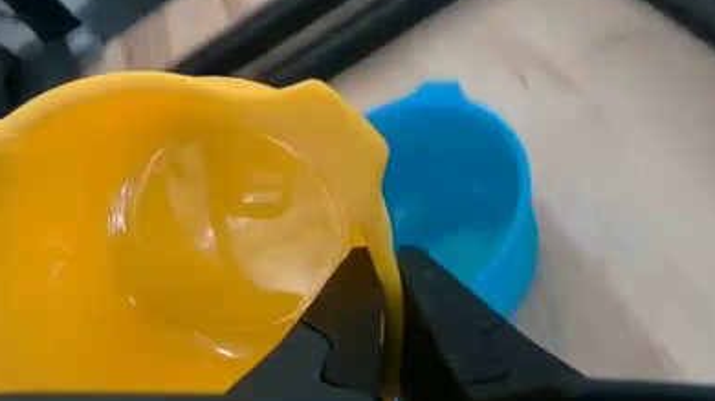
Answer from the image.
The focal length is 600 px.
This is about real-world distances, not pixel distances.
Operator: Compute the norm of the vector from pixel (220, 275) to pixel (593, 132).
Robot: 18.6 cm
Operator: At what distance from the camera does pixel (385, 284) appear?
Robot: 9.1 cm
Operator: For this image, is pixel (195, 59) less than 18 cm away from the camera? Return a boolean.
Robot: False
Operator: Checking: how far is pixel (593, 132) from my camera right now?
Robot: 25.5 cm
